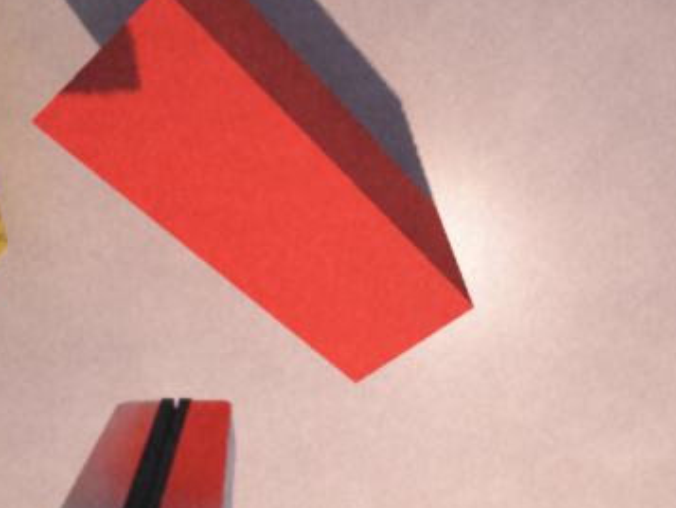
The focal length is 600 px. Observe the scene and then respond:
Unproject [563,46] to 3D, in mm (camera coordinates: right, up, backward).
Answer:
(62, 57, -160)

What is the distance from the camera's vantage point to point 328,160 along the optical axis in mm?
123

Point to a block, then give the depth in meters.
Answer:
(262, 173), 0.124 meters

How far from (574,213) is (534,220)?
0.013 meters

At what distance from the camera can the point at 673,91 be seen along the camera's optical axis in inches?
6.65

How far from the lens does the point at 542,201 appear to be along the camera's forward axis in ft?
0.616

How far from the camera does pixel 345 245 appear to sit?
0.135 metres

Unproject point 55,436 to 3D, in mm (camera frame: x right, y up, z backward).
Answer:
(-110, -71, -238)

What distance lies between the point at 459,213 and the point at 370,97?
0.048 m

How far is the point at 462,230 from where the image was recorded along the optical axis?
19.3cm

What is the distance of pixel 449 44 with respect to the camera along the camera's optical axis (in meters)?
0.158

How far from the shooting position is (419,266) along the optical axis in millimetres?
140

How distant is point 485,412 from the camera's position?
0.243 metres
